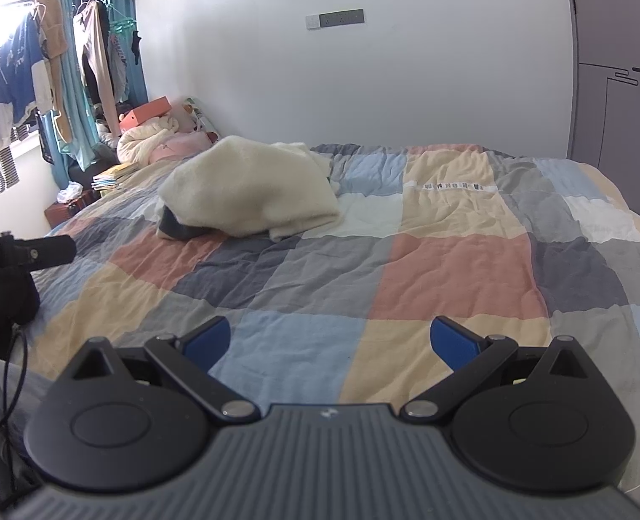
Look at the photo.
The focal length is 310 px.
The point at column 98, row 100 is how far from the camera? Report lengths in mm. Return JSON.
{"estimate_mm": 1300}

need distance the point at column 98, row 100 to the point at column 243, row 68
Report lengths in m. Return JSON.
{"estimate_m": 0.925}

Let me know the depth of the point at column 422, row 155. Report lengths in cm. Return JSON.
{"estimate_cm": 76.2}

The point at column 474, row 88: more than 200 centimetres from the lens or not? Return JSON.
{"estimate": false}

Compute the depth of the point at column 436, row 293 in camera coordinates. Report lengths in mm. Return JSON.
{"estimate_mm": 345}

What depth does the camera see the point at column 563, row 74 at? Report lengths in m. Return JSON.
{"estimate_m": 1.073}

